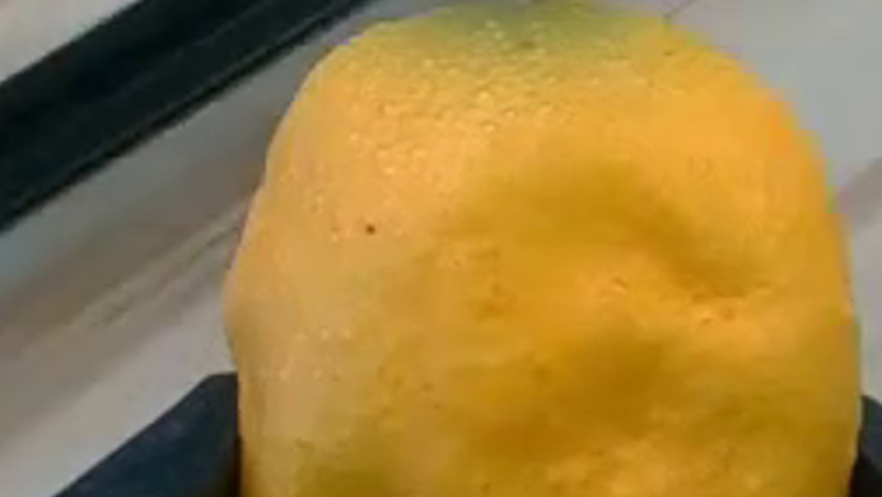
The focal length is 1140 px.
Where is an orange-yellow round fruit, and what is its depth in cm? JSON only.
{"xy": [540, 320], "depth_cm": 7.7}
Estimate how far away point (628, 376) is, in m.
0.08
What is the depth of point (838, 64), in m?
0.24
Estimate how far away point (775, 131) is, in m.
0.09
